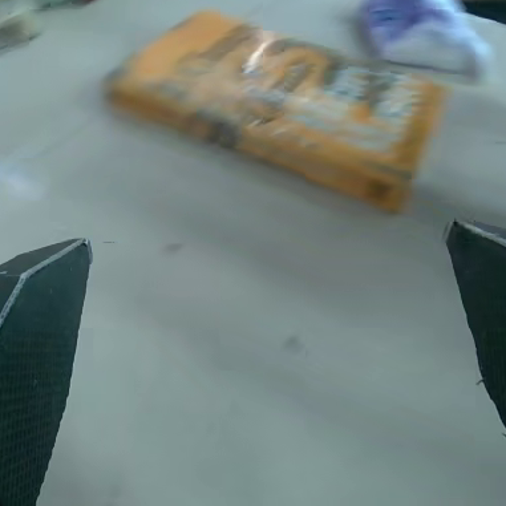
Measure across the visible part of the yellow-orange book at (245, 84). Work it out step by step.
Actual size: about 21.5 cm
Edges: (148, 48), (422, 151)
Apparent size = sqrt((422 - 148)^2 + (151 - 48)^2) = 293 px
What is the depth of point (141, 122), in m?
0.356
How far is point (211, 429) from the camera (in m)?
0.198
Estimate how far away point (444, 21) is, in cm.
48.4
